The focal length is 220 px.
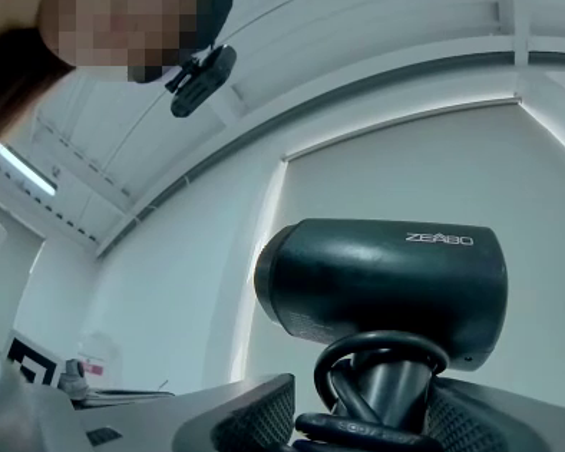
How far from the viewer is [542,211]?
417mm

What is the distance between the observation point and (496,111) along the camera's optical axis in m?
0.835

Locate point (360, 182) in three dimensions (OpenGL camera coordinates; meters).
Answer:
(0.373, 0.223, -1.033)

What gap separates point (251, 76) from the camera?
1534 mm

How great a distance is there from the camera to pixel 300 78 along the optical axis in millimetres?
1471

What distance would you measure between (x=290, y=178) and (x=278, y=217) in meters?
0.329

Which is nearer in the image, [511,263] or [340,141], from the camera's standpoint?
[511,263]

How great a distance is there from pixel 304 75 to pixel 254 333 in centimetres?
162.7

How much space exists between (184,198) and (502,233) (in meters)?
2.241

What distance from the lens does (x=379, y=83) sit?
4.314 feet

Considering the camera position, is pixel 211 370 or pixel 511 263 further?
pixel 211 370

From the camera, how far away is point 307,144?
1498 millimetres

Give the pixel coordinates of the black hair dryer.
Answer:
[382, 290]

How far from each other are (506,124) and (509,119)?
0.063 meters

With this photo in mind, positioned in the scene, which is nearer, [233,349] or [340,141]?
[233,349]

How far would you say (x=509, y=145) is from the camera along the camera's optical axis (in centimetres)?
65.6

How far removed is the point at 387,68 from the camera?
3.669 ft

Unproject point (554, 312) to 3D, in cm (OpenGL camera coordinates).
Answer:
(71.6, -20.4, -25.2)
